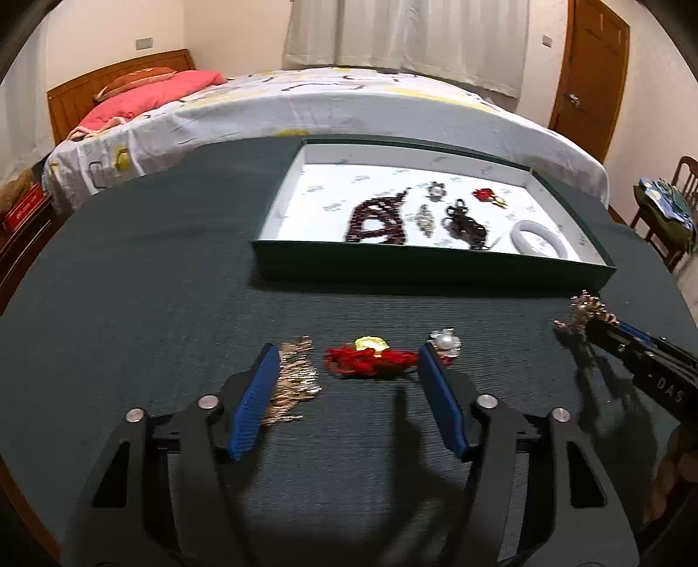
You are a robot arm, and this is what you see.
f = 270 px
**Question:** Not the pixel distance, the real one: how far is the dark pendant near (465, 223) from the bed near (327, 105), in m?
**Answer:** They're about 0.419 metres apart.

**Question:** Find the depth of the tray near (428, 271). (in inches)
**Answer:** It's about 6.8 inches away.

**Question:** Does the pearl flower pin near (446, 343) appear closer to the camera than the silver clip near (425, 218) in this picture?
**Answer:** Yes.

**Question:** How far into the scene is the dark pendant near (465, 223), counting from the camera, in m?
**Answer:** I'd say 0.222 metres.

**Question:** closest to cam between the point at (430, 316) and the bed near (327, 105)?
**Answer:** It's the point at (430, 316).

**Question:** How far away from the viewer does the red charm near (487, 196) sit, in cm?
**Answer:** Roughly 27.5 centimetres from the viewpoint.

